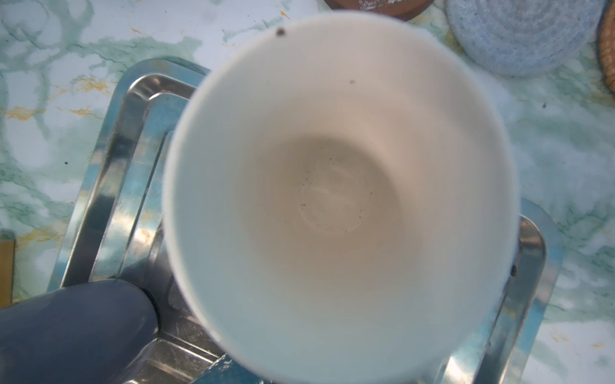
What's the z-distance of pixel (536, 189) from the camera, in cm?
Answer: 15.2 centimetres
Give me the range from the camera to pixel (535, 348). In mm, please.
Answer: 155 millimetres
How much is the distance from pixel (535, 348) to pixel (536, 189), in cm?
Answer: 11.1 centimetres
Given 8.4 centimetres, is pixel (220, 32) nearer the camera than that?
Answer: no
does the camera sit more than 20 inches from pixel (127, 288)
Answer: no
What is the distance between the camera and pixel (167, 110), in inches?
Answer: 7.5 inches
